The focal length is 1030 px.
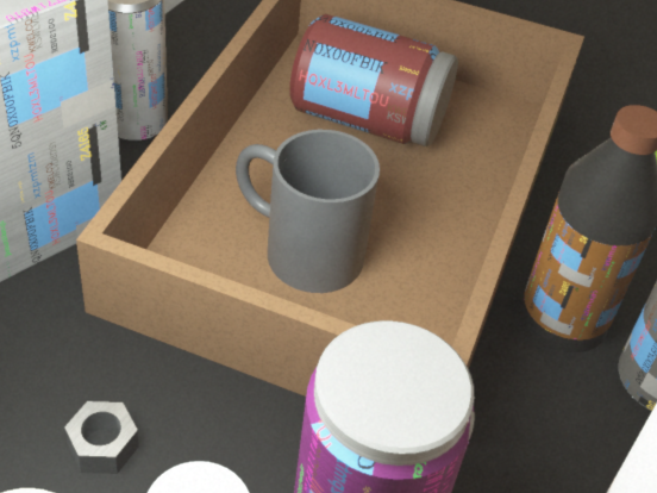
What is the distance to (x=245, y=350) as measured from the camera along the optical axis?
2.232 ft

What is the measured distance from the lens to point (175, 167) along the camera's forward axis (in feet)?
2.50

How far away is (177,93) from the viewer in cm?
88.8

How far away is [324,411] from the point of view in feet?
1.70

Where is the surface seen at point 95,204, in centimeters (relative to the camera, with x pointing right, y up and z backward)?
(-17.0, 3.1, -74.9)

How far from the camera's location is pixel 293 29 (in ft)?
3.07

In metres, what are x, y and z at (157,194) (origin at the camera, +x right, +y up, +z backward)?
(-0.124, 0.038, -0.746)

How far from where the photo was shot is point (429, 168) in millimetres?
847

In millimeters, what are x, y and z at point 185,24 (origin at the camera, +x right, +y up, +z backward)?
(-134, 208, -957)

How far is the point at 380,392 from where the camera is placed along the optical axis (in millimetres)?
524

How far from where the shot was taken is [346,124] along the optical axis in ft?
2.78

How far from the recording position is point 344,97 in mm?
820

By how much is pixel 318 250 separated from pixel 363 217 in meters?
0.04

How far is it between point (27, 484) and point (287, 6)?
0.47 metres
